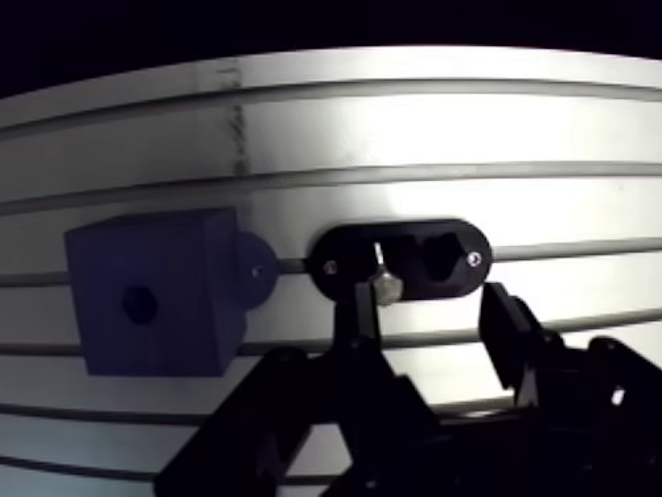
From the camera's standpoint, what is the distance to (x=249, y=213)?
0.949ft

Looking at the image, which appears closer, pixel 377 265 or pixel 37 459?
pixel 377 265

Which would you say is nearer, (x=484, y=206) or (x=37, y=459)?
(x=484, y=206)

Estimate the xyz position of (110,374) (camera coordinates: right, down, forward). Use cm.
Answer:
(-11.1, 6.3, 23.3)

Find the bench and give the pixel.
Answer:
(538, 131)

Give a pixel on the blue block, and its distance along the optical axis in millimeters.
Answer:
(153, 291), 225 millimeters

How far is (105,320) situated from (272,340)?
0.352ft

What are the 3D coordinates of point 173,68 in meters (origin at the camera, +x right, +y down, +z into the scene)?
(-0.092, -0.106, 0.274)

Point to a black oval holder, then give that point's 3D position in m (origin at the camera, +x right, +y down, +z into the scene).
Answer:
(402, 258), at (0.039, 0.005, 0.278)

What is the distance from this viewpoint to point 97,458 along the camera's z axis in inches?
12.64

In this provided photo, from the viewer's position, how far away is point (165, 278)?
0.224 meters

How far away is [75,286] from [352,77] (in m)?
0.184

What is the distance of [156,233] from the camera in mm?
221

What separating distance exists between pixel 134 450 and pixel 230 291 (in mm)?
159

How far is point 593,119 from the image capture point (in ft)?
0.903

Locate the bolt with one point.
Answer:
(385,280)

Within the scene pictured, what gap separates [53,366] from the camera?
1.014ft

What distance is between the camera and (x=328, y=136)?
11.03 inches

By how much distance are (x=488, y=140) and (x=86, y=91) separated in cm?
24.4

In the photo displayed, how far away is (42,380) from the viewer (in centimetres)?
31.1

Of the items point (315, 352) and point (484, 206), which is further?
point (315, 352)
